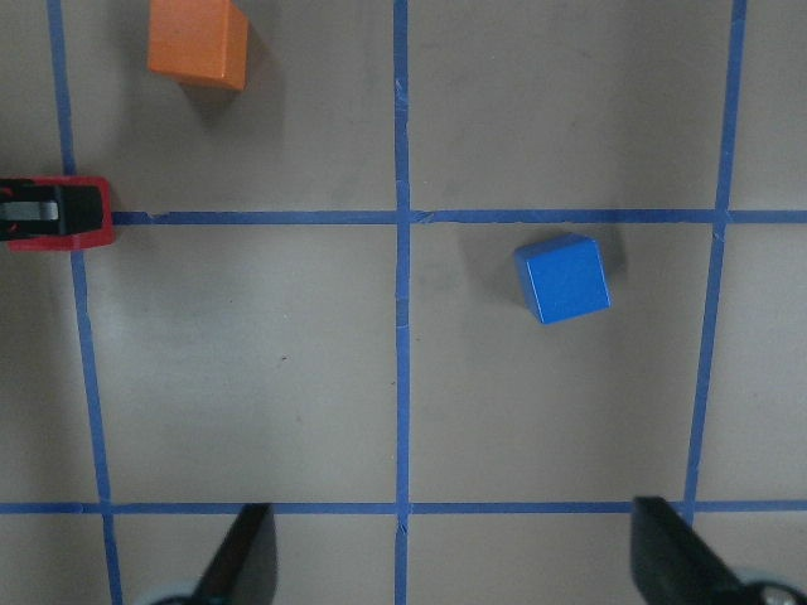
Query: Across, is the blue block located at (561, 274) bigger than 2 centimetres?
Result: Yes
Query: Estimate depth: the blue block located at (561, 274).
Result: 39.5 centimetres
